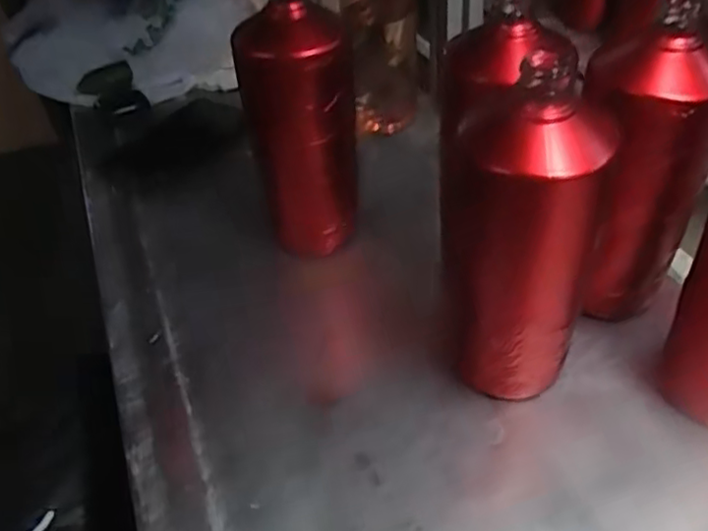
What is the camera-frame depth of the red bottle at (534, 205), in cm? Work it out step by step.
Opposite edges: (557, 57), (475, 390)
Real size across the view ≈ 19.9 cm
Size in the image = sqrt((557 - 475)^2 + (390 - 57)^2) = 343 px
Focal length ≈ 660 px
Depth = focal length * real size / size in the image = 660 * 19.9 / 343 = 38.3 cm
